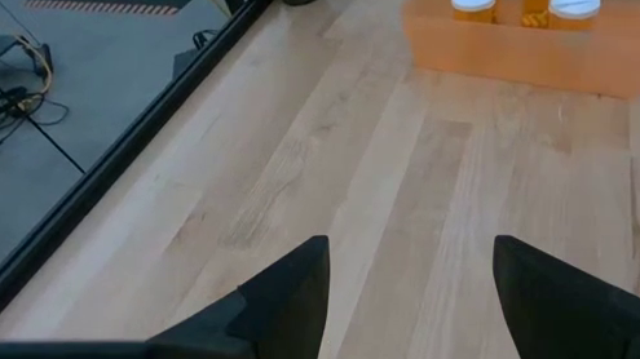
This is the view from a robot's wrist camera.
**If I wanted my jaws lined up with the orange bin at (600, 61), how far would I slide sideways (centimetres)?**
19.5cm to the right

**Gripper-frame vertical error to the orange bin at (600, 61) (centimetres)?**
3.0cm up

